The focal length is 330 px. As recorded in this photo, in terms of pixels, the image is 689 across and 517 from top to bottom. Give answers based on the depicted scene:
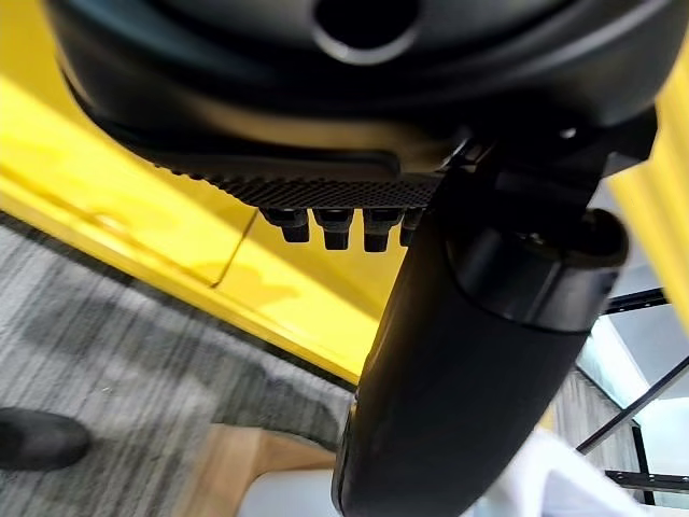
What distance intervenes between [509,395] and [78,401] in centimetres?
51.6

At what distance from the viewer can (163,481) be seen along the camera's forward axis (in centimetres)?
42.5

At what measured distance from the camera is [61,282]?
416mm

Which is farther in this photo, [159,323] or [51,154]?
[159,323]

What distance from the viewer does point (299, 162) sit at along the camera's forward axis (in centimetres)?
6.0

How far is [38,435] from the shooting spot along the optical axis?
36.2 centimetres

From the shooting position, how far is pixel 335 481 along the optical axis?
0.099m

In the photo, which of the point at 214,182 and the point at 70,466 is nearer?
the point at 214,182

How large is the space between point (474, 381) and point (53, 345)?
519mm

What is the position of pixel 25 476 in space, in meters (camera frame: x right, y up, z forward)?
(-0.367, -0.225, 0.349)

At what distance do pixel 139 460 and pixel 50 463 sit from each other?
9.0cm

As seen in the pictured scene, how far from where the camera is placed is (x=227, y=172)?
0.217 ft

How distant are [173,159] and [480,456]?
8.8cm

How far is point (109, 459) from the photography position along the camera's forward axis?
39.9cm

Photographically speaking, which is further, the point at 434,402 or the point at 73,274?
the point at 73,274

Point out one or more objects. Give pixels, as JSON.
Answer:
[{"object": "dark shoe", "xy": [38, 437]}]

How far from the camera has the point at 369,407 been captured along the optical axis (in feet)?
0.253

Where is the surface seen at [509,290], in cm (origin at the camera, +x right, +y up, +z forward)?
(2.5, -0.3, 5.4)
